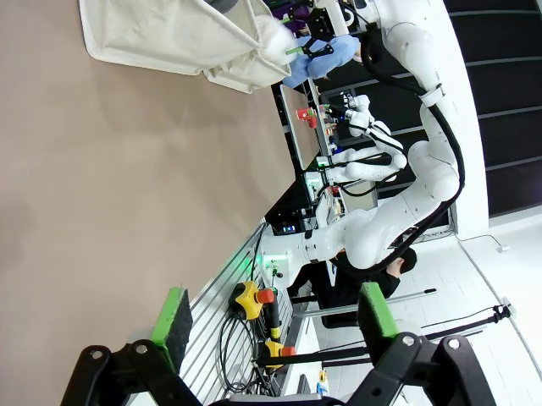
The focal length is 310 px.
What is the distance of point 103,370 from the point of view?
81 millimetres

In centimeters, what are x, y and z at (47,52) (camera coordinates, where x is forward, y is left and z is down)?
(21.3, 21.7, -15.2)

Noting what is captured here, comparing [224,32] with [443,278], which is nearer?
[224,32]

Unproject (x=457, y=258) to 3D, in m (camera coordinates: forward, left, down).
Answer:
(3.563, -2.518, 0.678)

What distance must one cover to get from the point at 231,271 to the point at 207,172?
1.299 ft

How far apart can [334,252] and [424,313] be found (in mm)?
2519

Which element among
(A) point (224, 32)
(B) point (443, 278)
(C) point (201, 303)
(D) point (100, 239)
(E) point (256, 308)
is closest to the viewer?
(D) point (100, 239)

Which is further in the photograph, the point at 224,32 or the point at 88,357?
the point at 224,32

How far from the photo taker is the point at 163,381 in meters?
0.082

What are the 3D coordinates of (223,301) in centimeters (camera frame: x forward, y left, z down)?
(74.6, 11.7, 23.7)

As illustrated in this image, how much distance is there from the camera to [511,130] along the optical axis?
11.682ft

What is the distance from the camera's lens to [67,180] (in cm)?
23.4

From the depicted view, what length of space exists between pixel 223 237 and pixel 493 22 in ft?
17.438

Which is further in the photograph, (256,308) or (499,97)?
(499,97)

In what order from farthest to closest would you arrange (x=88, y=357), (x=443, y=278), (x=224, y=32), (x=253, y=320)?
(x=443, y=278)
(x=253, y=320)
(x=224, y=32)
(x=88, y=357)

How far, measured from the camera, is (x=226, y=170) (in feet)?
1.891

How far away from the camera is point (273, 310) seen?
2.967 ft

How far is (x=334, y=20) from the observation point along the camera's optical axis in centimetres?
49.5

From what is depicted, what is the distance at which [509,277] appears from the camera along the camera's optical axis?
9.003ft

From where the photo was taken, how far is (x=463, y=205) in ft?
12.725

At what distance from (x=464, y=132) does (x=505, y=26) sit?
2053 millimetres

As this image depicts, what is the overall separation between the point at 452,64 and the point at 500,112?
105.7 cm

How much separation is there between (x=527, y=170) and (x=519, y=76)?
1494mm
